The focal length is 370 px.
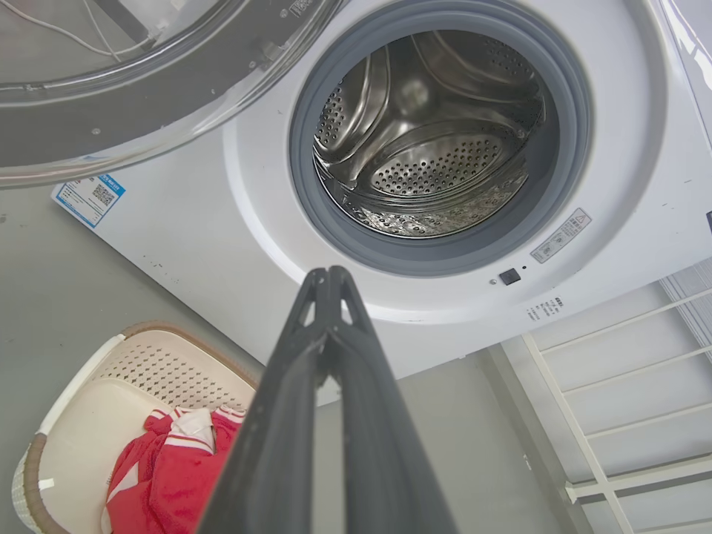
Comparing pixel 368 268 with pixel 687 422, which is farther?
pixel 687 422

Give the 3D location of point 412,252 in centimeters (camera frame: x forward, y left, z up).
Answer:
(54.9, -8.4, 2.2)

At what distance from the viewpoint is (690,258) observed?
45.4cm

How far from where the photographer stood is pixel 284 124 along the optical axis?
17.01 inches

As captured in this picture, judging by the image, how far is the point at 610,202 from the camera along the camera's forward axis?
44.0 cm

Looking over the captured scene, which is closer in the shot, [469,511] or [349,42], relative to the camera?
[349,42]

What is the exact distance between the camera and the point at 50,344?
45.4cm

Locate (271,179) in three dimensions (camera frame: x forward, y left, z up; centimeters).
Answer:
(47.6, 11.2, 11.6)

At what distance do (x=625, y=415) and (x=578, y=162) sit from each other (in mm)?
1482

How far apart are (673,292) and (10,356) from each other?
6.402 feet

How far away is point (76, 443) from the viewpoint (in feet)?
1.407

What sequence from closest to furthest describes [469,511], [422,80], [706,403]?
[422,80]
[469,511]
[706,403]

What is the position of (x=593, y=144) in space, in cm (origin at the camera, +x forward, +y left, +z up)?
(40.5, -26.2, 13.6)

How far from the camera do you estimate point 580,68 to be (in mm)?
364

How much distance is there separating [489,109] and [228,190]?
1.688ft

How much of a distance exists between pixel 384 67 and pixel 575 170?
0.431 m

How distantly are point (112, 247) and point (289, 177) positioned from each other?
0.330 meters

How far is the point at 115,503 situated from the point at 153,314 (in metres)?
0.283

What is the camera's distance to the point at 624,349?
60.87 inches

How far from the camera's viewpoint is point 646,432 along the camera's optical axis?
139.5cm

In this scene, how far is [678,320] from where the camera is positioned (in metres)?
1.450

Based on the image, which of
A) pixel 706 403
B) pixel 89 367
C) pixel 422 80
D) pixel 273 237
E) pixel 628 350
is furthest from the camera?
pixel 628 350

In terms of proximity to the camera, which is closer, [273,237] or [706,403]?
[273,237]
